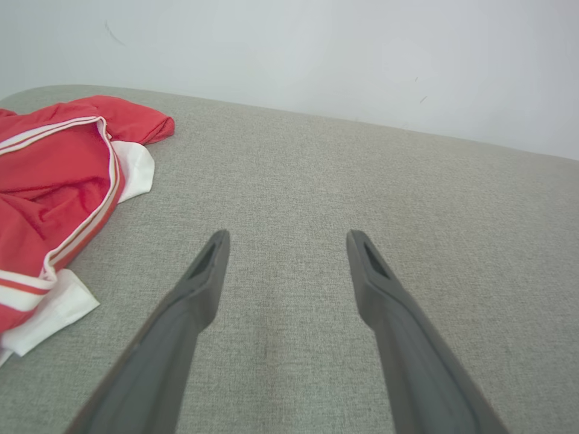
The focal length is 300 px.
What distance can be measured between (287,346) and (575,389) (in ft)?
0.683

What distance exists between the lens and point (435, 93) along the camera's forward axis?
0.565 m

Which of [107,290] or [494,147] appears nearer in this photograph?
[107,290]

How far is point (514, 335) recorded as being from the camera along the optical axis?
0.700 feet

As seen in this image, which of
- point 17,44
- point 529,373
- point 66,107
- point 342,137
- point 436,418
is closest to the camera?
point 436,418

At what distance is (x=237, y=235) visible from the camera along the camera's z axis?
0.724 feet

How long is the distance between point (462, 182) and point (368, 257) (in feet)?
1.008

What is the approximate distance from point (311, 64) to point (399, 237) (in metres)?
0.392

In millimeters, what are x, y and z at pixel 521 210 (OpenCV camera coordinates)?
(253, -7, 321)

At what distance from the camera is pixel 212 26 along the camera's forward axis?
18.09 inches

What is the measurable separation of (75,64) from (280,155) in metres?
0.452

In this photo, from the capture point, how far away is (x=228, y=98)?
543 mm

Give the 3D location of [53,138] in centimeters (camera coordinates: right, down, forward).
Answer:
(-17.5, -5.8, 20.7)

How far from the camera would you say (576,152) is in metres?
0.684

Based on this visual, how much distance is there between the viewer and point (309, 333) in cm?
18.5

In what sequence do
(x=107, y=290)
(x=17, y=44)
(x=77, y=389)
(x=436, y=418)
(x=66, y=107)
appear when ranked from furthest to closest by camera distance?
1. (x=17, y=44)
2. (x=66, y=107)
3. (x=107, y=290)
4. (x=77, y=389)
5. (x=436, y=418)

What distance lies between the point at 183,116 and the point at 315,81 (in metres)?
0.296

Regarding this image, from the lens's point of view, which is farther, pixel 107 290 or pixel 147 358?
pixel 107 290

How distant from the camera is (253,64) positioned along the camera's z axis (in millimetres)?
504

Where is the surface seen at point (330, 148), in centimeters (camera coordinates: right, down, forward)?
(4.5, -7.8, 33.4)

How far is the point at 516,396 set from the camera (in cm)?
18.9

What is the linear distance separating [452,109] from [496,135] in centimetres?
13.9

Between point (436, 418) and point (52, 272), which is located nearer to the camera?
point (436, 418)
